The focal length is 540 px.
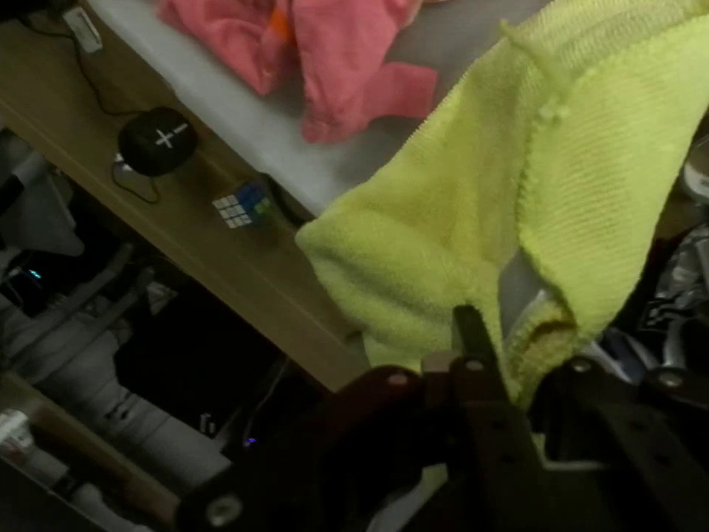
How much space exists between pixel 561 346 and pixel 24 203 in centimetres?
186.8

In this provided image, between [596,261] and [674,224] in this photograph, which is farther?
[674,224]

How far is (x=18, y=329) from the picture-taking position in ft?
8.328

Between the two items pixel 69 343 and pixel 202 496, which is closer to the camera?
pixel 202 496

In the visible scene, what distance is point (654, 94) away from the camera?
122 mm

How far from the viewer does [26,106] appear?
42.71 inches

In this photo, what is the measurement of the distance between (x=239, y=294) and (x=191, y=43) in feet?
2.717

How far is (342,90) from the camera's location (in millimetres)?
322

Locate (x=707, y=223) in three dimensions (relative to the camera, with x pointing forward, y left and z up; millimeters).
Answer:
(609, -416, 50)

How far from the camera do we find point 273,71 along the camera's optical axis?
34.4cm

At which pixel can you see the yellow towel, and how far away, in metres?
[588, 178], 0.126 metres

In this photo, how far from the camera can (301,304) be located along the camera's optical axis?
1081 millimetres

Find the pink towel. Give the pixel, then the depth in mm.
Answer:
[348, 66], 316 mm

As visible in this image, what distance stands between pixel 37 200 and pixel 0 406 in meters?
1.172

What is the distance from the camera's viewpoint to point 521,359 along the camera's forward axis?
0.139 m

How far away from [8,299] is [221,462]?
123.3cm

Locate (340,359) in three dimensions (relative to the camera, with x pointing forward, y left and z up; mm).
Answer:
(1132, 27, -195)

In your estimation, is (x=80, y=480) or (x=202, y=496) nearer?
(x=202, y=496)

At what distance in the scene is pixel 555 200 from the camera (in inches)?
5.08
